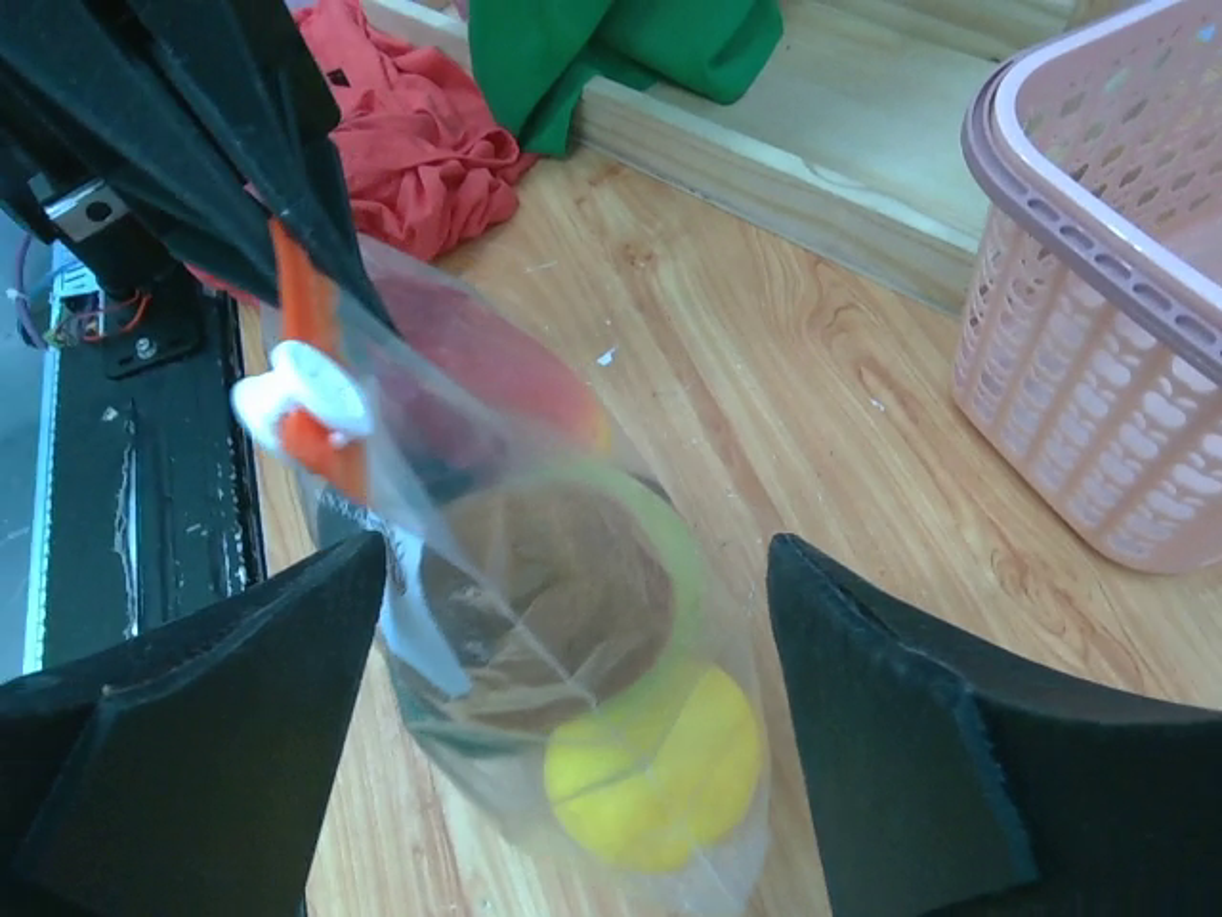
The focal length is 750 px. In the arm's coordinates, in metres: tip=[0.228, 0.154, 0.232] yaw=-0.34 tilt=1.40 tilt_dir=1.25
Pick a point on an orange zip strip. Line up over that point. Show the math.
Orange zip strip: pixel (308, 295)
Going straight down, the gripper lands at: (646, 745)
Gap right in the picture ≈ -0.052 m
Gap up in the picture ≈ 0.046 m
Picture right, in the arm's axes = (cos(yaw), sin(yaw)) = (cos(-0.34), sin(-0.34)) = (0.943, -0.333)
Picture up, in the arm's axes = (-sin(yaw), cos(yaw)) = (0.333, 0.943)
Move = gap right × picture right + gap up × picture up = -0.052 × (0.943, -0.333) + 0.046 × (0.333, 0.943) = (-0.034, 0.061) m
Goal = tip + move = (0.228, 0.154) + (-0.034, 0.061) = (0.194, 0.215) m
Distance to move = √((-0.034)² + 0.061²) = 0.070 m
Lined up already (within 0.02 m)? 0.070 ≥ 0.02, so no
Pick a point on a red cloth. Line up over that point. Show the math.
Red cloth: pixel (430, 163)
Going straight down, the gripper lands at: (646, 745)
Gap right in the picture ≈ -0.131 m
Gap up in the picture ≈ 0.359 m
Picture right, in the arm's axes = (cos(yaw), sin(yaw)) = (cos(-0.34), sin(-0.34)) = (0.943, -0.333)
Picture up, in the arm's axes = (-sin(yaw), cos(yaw)) = (0.333, 0.943)
Move = gap right × picture right + gap up × picture up = -0.131 × (0.943, -0.333) + 0.359 × (0.333, 0.943) = (-0.004, 0.382) m
Goal = tip + move = (0.228, 0.154) + (-0.004, 0.382) = (0.224, 0.536) m
Distance to move = √((-0.004)² + 0.382²) = 0.382 m
Lined up already (within 0.02 m)? 0.382 ≥ 0.02, so no
